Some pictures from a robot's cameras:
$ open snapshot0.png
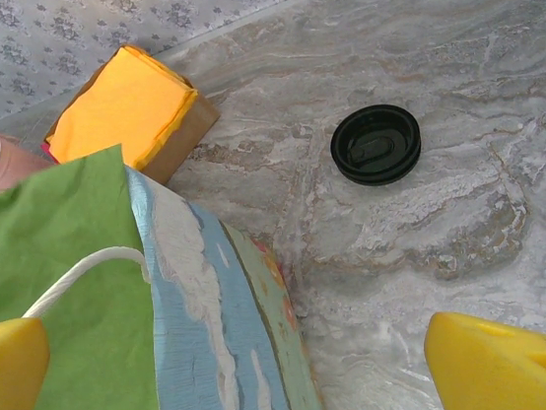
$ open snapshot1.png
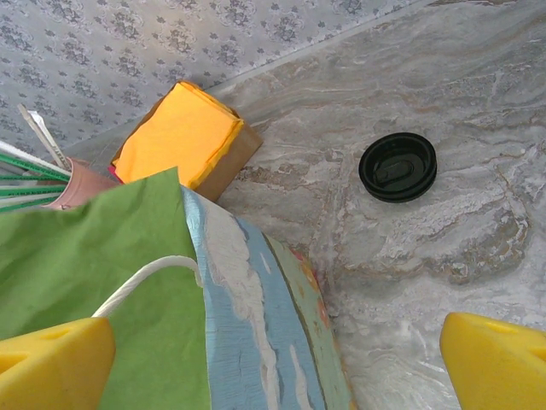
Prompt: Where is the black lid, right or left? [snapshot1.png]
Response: Right.

